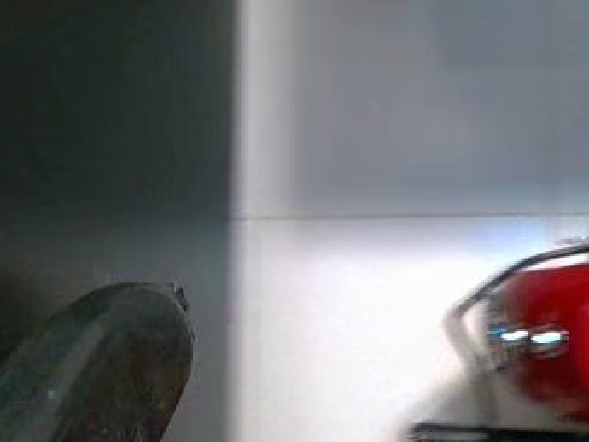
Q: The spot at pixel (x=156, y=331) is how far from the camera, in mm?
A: about 89 millimeters
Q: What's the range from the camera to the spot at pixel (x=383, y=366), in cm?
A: about 64.7 centimeters
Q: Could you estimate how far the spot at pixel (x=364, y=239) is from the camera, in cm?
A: about 66.6 centimeters
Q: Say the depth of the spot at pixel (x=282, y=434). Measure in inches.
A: about 25.7 inches
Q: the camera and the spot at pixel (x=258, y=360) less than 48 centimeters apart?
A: no
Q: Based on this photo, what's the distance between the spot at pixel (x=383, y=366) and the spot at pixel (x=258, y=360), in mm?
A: about 119 millimeters
